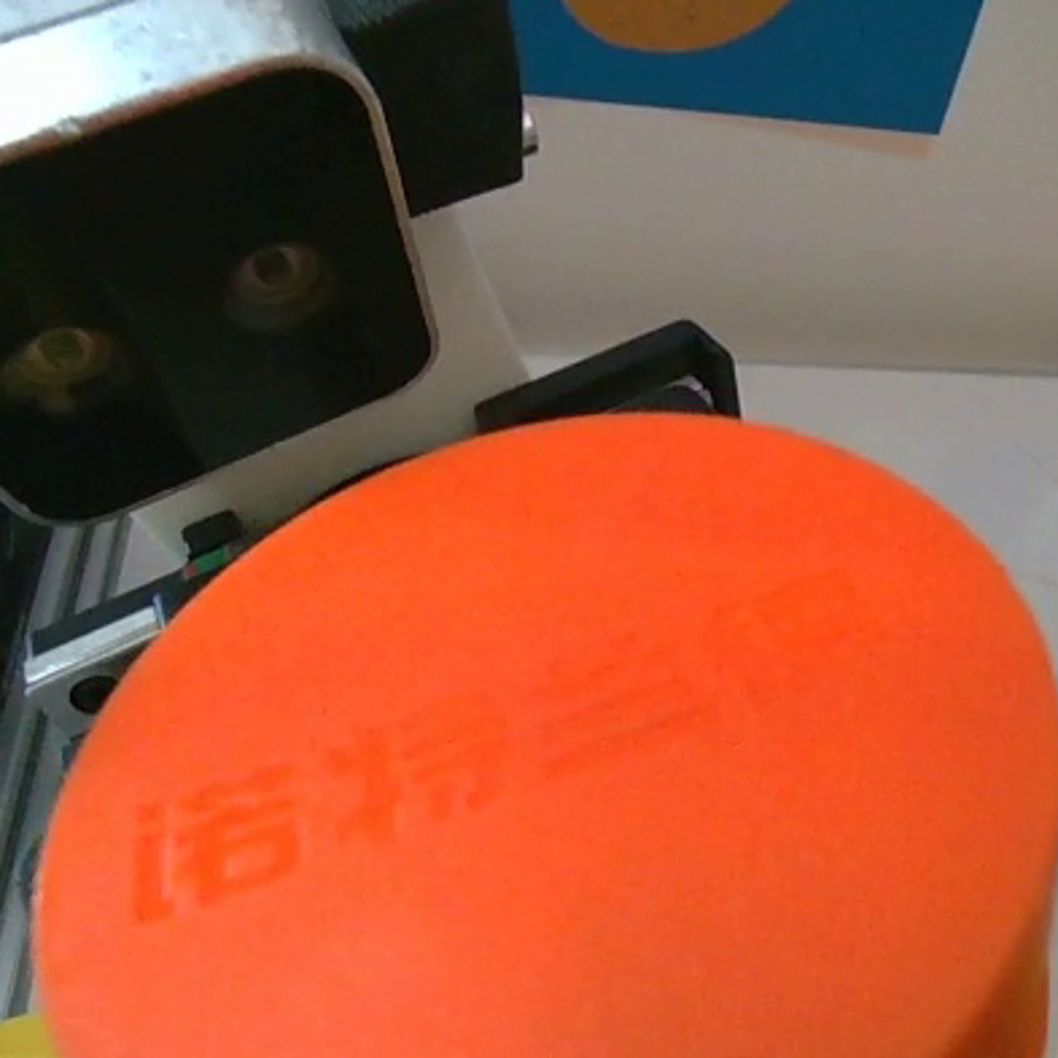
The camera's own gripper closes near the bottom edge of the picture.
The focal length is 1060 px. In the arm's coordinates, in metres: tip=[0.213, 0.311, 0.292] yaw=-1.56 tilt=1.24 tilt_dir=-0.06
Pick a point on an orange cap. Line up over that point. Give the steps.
Orange cap: pixel (553, 846)
Going straight down, the gripper lands at: (693, 1008)
Error right in the picture ≈ -0.016 m
Error up in the picture ≈ -0.009 m (as if seen from straight overhead; perspective puts the point's pixel above the landing spot)
Picture right, in the arm's axes = (cos(yaw), sin(yaw)) = (cos(-1.56), sin(-1.56)) = (0.011, -1.000)
Picture up, in the arm's axes = (-sin(yaw), cos(yaw)) = (1.000, 0.011)
Move = error right · picture right + error up · picture up = -0.016 · (0.011, -1.000) + (-0.009) · (1.000, 0.011) = (-0.009, 0.016) m
New position = tip + move = (0.213, 0.311) + (-0.009, 0.016) = (0.204, 0.327) m
Distance to move = √((-0.009)² + 0.016²) = 0.018 m
Lined up already (within 0.02 m)? 0.018 < 0.02, so yes
